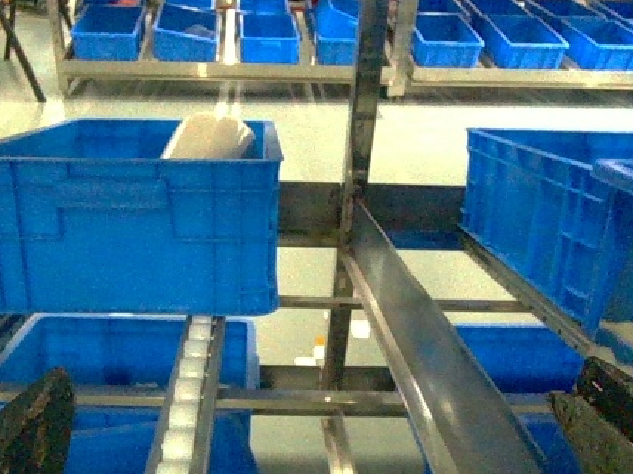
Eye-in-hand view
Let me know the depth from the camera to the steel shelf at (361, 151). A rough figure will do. I'd say 37 in.
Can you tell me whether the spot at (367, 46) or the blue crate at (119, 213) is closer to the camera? The closer one is the blue crate at (119, 213).
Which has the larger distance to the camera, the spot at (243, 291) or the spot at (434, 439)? The spot at (243, 291) lies farther out.
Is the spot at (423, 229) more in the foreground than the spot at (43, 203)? No
